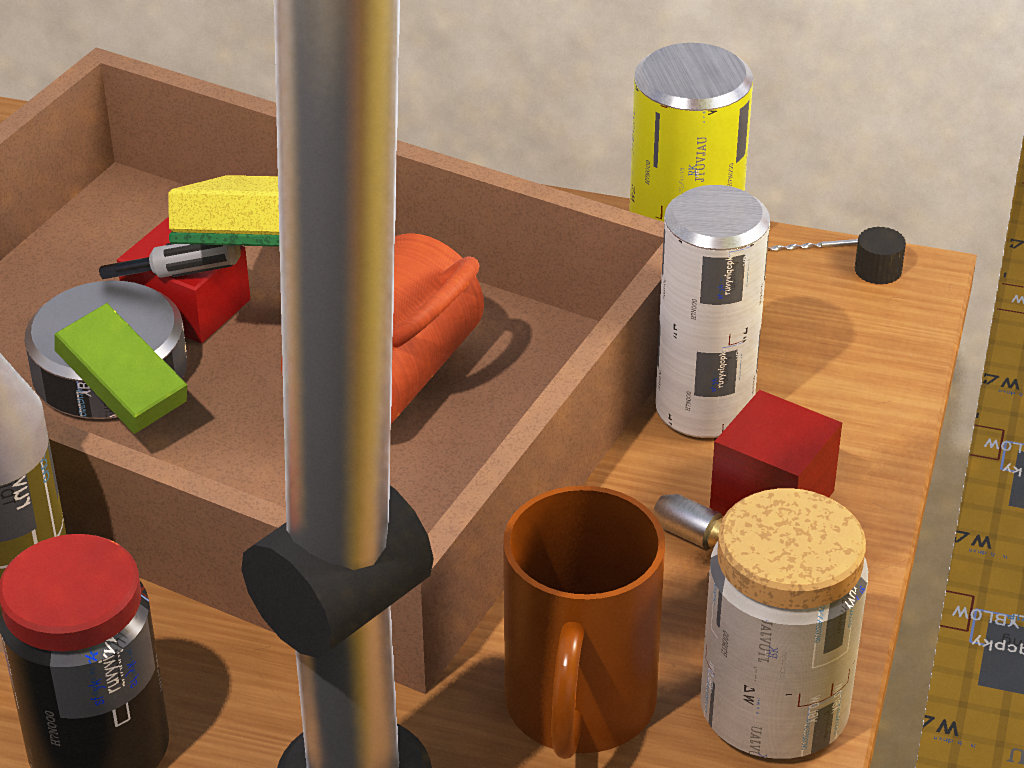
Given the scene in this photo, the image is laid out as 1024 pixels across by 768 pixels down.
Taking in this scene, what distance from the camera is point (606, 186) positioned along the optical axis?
175.7 cm

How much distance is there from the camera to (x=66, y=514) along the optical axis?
1.14 m

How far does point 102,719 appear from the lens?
0.99m

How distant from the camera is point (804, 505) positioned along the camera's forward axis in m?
1.01

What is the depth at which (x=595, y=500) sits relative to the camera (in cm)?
103.9

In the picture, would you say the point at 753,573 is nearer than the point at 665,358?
Yes

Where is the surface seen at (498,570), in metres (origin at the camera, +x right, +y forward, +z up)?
(-0.007, 1.113, -0.091)

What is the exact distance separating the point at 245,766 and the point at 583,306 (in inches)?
14.34

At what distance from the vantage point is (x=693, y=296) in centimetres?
115.0

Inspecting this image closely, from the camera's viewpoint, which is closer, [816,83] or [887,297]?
[887,297]

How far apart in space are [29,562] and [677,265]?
360 mm

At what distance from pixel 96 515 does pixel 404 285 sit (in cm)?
20.6

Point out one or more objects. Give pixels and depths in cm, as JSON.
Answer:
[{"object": "mug", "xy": [582, 631], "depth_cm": 99.1}, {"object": "sponge", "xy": [226, 212], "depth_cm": 117.5}]

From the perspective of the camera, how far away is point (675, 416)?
1207 mm

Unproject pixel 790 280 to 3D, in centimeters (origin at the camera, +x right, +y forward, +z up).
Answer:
(16.2, 131.8, 6.0)

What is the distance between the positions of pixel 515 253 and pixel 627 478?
167mm

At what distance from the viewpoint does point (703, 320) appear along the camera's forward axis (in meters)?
1.16

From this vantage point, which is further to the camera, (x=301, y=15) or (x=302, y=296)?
(x=302, y=296)
